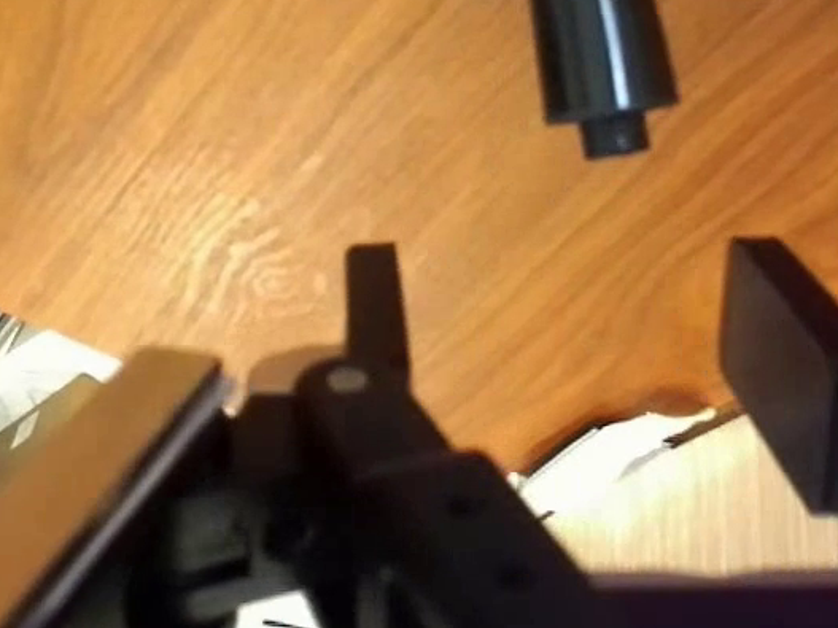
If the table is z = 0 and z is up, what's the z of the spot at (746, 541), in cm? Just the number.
4.0
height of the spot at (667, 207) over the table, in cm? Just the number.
0.0
